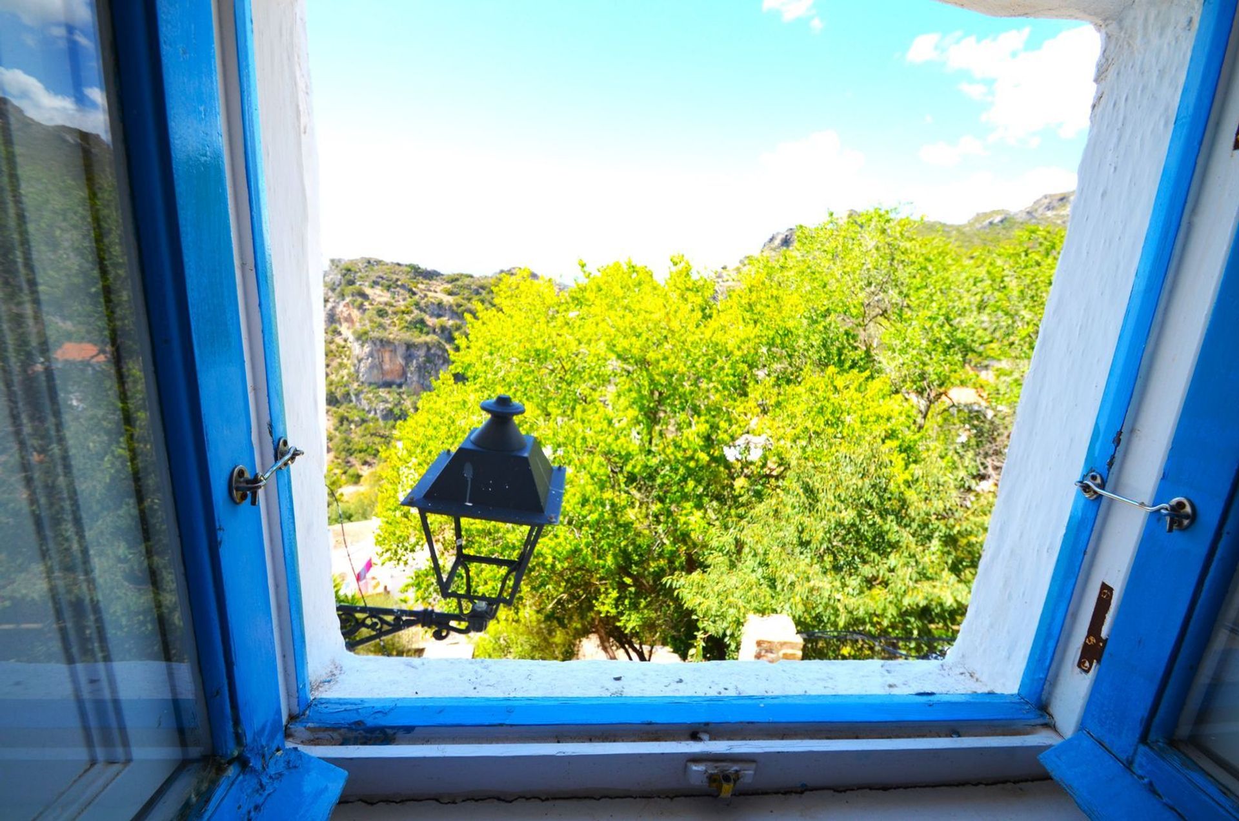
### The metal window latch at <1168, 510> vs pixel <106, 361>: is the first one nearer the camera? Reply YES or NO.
NO

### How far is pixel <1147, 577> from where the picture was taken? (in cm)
69.6 cm

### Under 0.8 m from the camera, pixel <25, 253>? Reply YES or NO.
YES

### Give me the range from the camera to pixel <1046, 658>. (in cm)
82.7 cm

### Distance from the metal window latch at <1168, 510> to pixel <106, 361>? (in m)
0.861 m

